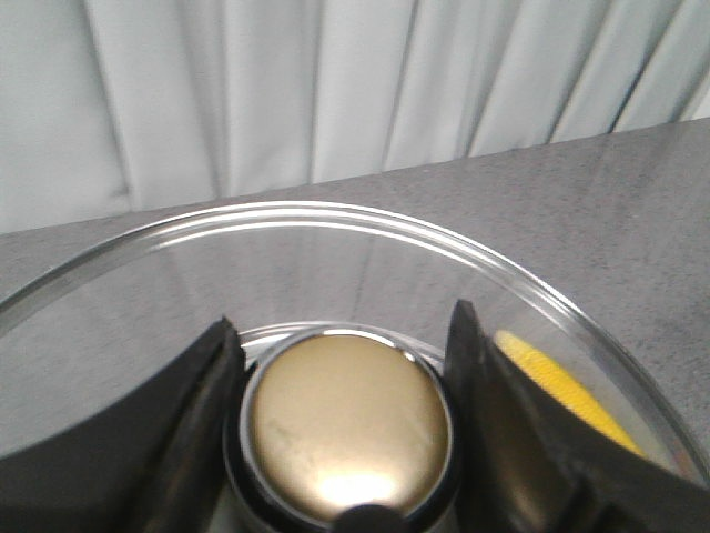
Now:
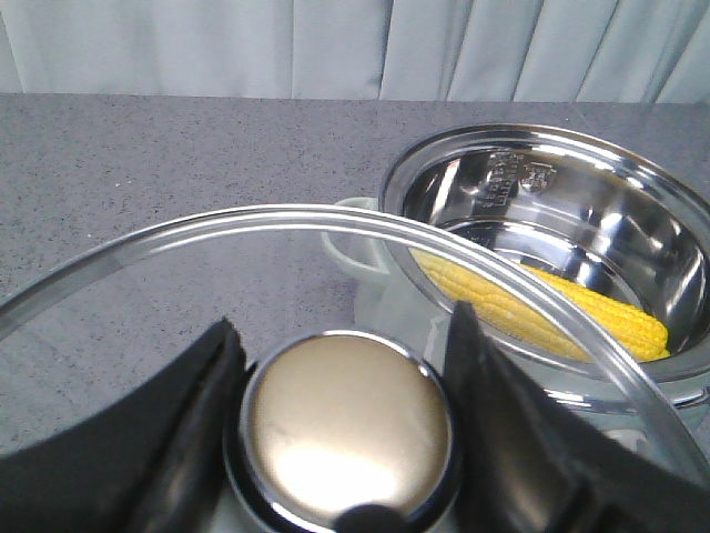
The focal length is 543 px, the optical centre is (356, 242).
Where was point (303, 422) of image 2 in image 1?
moved
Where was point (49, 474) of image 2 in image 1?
on the gripper
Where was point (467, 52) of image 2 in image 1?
[239, 141]
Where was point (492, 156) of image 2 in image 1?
hidden
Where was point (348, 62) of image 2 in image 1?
[73, 177]
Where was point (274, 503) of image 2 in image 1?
moved
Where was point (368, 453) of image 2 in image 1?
moved
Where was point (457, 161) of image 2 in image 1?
hidden
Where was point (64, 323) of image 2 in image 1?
out of view
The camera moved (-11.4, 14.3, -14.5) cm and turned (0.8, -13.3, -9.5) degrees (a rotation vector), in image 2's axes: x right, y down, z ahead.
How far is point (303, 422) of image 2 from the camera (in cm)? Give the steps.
Match in image 1: it moved, so can't triangulate
Depth: about 9.6 cm
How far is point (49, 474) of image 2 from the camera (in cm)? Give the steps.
Match in image 1: it moves with the camera, so can't triangulate
Depth: about 6.5 cm
